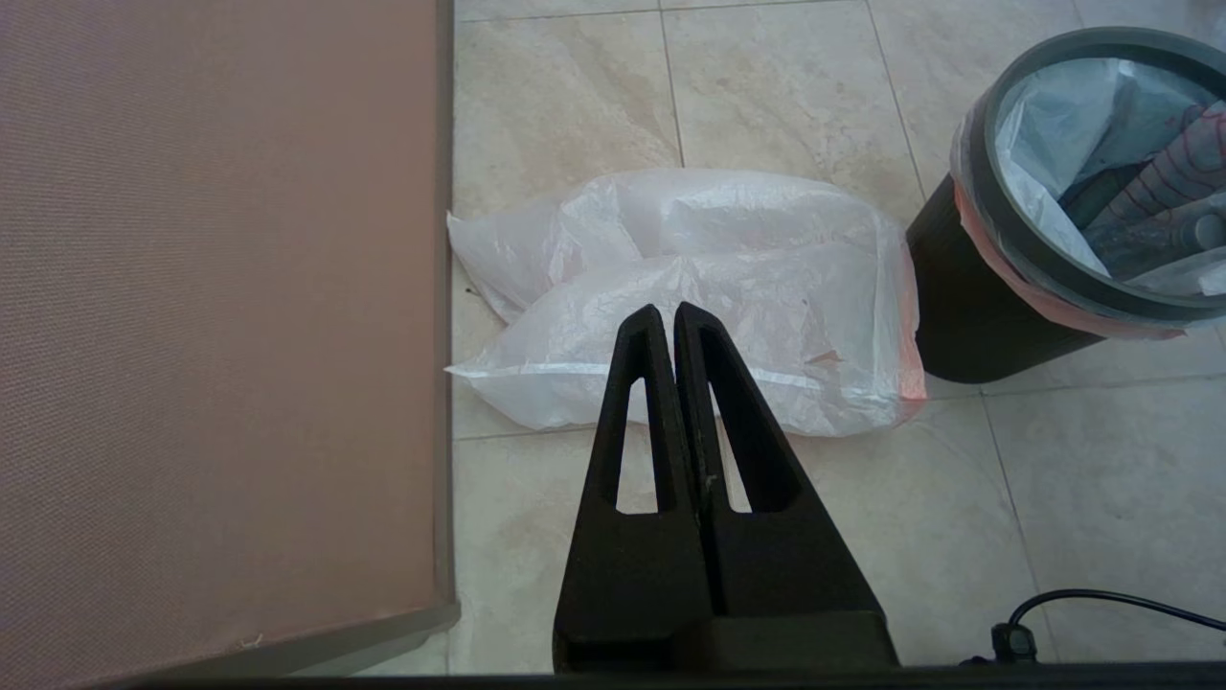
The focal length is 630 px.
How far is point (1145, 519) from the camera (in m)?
0.679
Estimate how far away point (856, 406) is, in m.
0.577
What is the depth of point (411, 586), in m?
0.554
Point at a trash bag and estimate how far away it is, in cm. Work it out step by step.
Location: (760, 245)
Endpoints: (485, 296), (916, 306)
Span in the image = sqrt((916 - 485)**2 + (306 - 296)**2) = 431 px
Physical span ~ 45.4 cm
Depth = focal length * physical span / span in the image = 630 * 45.4 / 431 = 66.4 cm
